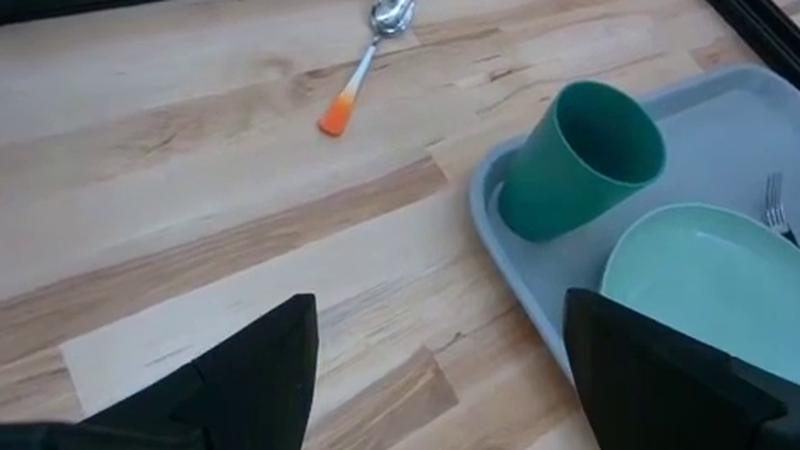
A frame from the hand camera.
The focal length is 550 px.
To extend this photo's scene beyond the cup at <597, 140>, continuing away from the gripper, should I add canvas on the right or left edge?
right
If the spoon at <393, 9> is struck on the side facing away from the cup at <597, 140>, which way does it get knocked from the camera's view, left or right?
right
